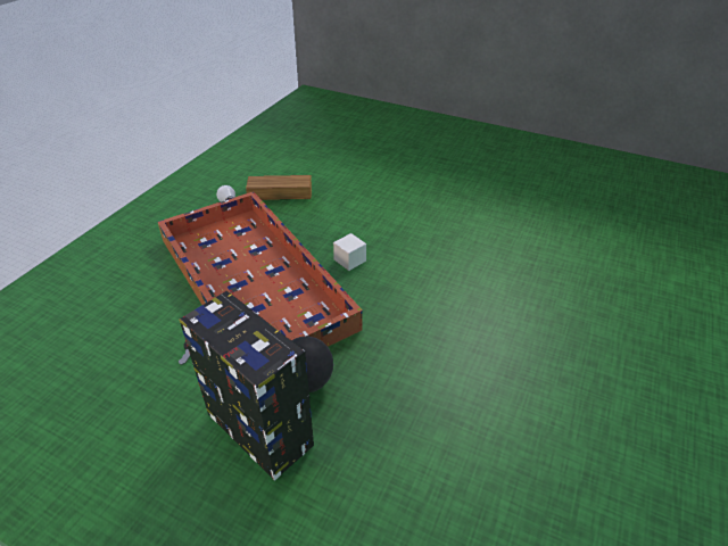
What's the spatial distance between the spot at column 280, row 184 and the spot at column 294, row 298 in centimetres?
23.4 cm
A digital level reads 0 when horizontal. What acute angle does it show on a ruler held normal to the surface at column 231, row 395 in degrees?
0°
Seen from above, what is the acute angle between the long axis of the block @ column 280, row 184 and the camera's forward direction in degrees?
86°
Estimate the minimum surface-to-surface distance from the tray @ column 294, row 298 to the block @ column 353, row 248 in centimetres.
3.8 cm
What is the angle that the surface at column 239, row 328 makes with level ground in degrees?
0°
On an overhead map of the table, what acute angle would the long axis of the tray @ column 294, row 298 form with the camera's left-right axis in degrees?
57°
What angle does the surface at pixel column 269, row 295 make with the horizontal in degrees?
0°
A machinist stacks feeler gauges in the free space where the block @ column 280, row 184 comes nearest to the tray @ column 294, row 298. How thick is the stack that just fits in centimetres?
2.6 cm
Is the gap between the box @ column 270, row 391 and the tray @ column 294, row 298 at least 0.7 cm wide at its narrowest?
no
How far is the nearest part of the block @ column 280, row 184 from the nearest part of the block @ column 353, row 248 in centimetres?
14.0 cm
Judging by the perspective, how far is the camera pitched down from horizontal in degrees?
41°
